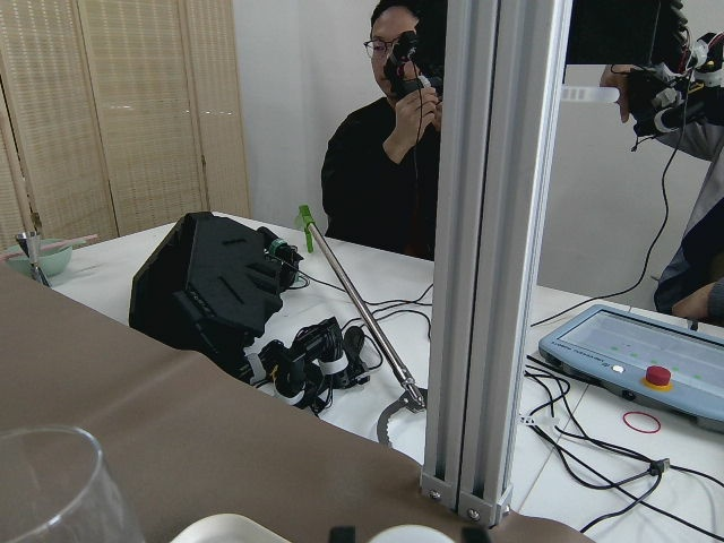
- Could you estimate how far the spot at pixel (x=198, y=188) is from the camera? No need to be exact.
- 89 inches
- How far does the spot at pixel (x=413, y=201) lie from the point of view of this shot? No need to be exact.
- 51 inches
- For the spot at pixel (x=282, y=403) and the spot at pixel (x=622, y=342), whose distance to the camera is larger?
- the spot at pixel (x=622, y=342)
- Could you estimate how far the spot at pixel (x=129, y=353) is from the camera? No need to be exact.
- 25 inches
